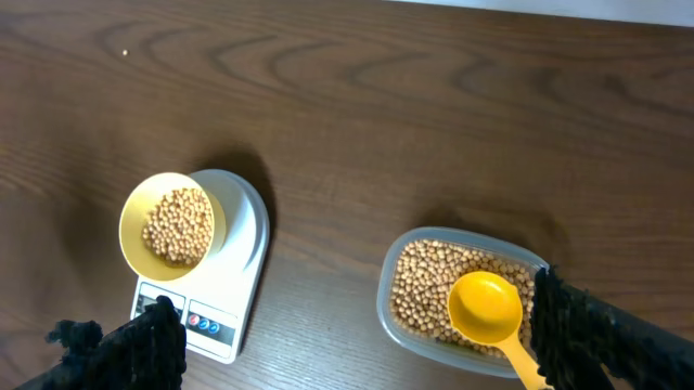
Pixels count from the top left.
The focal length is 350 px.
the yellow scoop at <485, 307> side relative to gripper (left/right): Right.
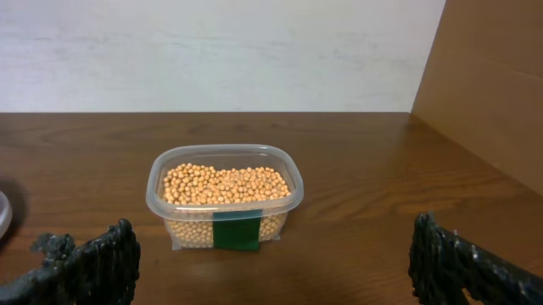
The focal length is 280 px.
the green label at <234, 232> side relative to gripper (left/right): Left.
